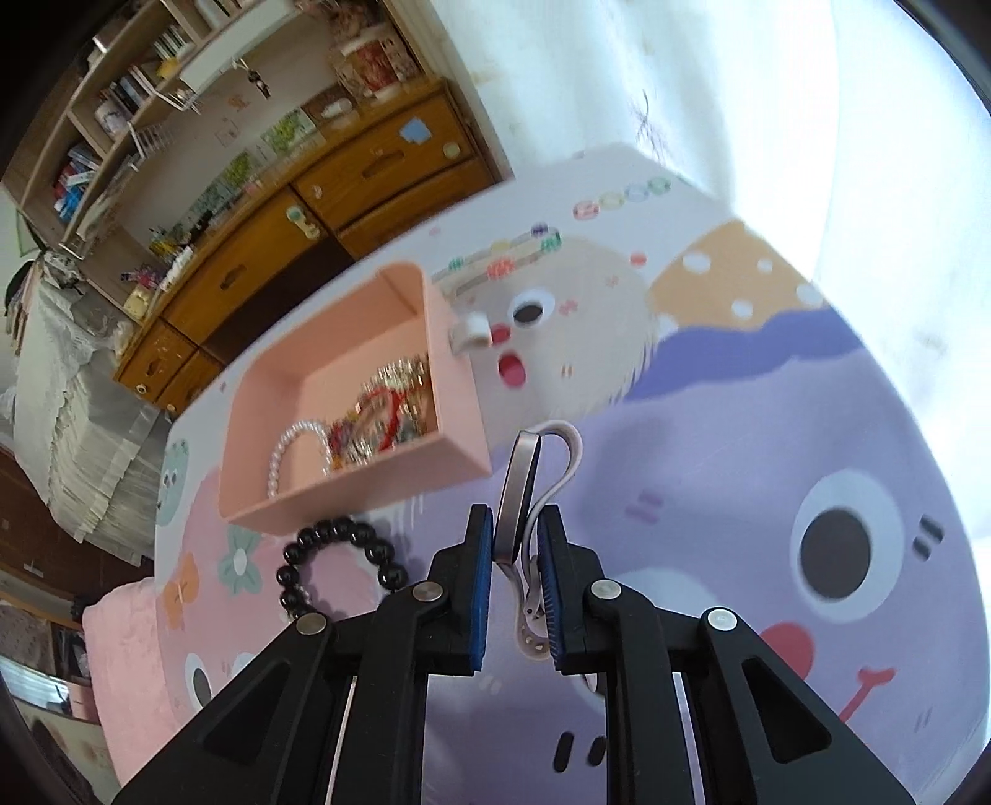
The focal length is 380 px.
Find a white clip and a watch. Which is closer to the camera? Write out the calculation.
White clip: pixel (473, 327), depth ~ 18.8 cm
Watch: pixel (517, 488), depth ~ 11.4 cm
Depths: 11.4 < 18.8
Answer: watch
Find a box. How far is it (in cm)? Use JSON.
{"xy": [347, 396], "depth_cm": 24.6}
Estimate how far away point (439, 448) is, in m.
0.151
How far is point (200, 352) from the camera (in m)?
0.751
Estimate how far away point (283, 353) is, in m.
0.245
